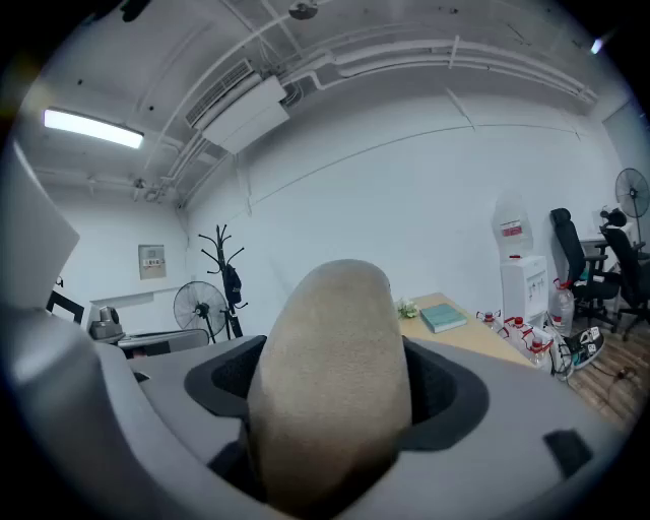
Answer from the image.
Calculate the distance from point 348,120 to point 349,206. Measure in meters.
1.08 metres
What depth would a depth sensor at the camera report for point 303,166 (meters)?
1.56 metres
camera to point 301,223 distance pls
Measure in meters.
1.58 metres
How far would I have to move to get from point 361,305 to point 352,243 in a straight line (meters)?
1.36 metres
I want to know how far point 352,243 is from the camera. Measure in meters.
1.42 metres
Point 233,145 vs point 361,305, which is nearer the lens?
point 361,305
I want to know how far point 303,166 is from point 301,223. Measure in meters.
0.68 metres
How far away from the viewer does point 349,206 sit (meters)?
1.42 metres
